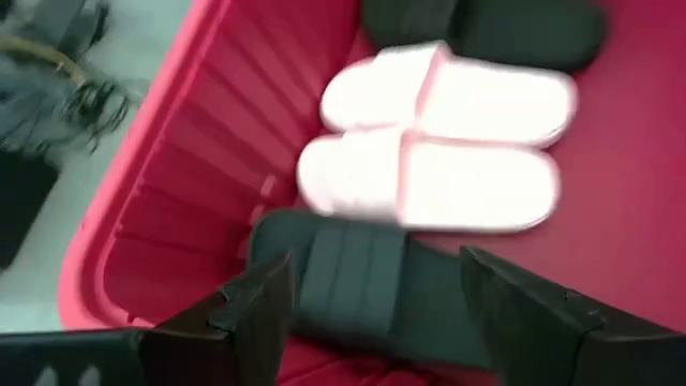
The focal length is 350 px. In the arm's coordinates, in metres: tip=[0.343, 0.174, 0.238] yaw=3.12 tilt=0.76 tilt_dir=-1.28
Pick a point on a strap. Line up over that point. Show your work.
Strap: pixel (351, 280)
Going straight down, the gripper lands at: (424, 297)
Gap right in the picture ≈ -0.048 m
Gap up in the picture ≈ 0.012 m
Picture right, in the arm's axes = (cos(yaw), sin(yaw)) = (cos(3.12), sin(3.12)) = (-1.000, 0.022)
Picture up, in the arm's axes = (-sin(yaw), cos(yaw)) = (-0.022, -1.000)
Move = gap right × picture right + gap up × picture up = -0.048 × (-1.000, 0.022) + 0.012 × (-0.022, -1.000) = (0.048, -0.013) m
New position = tip + move = (0.343, 0.174) + (0.048, -0.013) = (0.391, 0.161) m
Distance to move = √(0.048² + (-0.013)²) = 0.050 m
Already lined up (within 0.02 m)? 0.050 ≥ 0.02, so no
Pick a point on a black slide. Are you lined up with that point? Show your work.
Black slide: pixel (379, 300)
Going straight down, the gripper lands at: (424, 297)
Gap right in the picture ≈ -0.029 m
Gap up in the picture ≈ -0.003 m
Picture right, in the arm's axes = (cos(yaw), sin(yaw)) = (cos(3.12), sin(3.12)) = (-1.000, 0.022)
Picture up, in the arm's axes = (-sin(yaw), cos(yaw)) = (-0.022, -1.000)
Move = gap right × picture right + gap up × picture up = -0.029 × (-1.000, 0.022) + (-0.003) × (-0.022, -1.000) = (0.029, 0.002) m
New position = tip + move = (0.343, 0.174) + (0.029, 0.002) = (0.372, 0.176) m
Distance to move = √(0.029² + 0.002²) = 0.029 m
Lined up (within 0.02 m)? 0.029 ≥ 0.02, so no
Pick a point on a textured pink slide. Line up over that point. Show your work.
Textured pink slide: pixel (467, 98)
Going straight down, the gripper lands at: (424, 297)
Gap right in the picture ≈ 0.056 m
Gap up in the picture ≈ 0.191 m
Picture right, in the arm's axes = (cos(yaw), sin(yaw)) = (cos(3.12), sin(3.12)) = (-1.000, 0.022)
Picture up, in the arm's axes = (-sin(yaw), cos(yaw)) = (-0.022, -1.000)
Move = gap right × picture right + gap up × picture up = 0.056 × (-1.000, 0.022) + 0.191 × (-0.022, -1.000) = (-0.060, -0.190) m
New position = tip + move = (0.343, 0.174) + (-0.060, -0.190) = (0.283, -0.016) m
Distance to move = √((-0.060)² + (-0.190)²) = 0.199 m
Already lined up (within 0.02 m)? 0.199 ≥ 0.02, so no
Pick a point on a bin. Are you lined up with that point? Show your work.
Bin: pixel (198, 177)
Going straight down, the gripper lands at: (424, 297)
Gap right in the picture ≈ -0.158 m
Gap up in the picture ≈ 0.090 m
Picture right, in the arm's axes = (cos(yaw), sin(yaw)) = (cos(3.12), sin(3.12)) = (-1.000, 0.022)
Picture up, in the arm's axes = (-sin(yaw), cos(yaw)) = (-0.022, -1.000)
Move = gap right × picture right + gap up × picture up = -0.158 × (-1.000, 0.022) + 0.090 × (-0.022, -1.000) = (0.156, -0.093) m
New position = tip + move = (0.343, 0.174) + (0.156, -0.093) = (0.499, 0.081) m
Distance to move = √(0.156² + (-0.093)²) = 0.182 m
Lined up (within 0.02 m)? 0.182 ≥ 0.02, so no
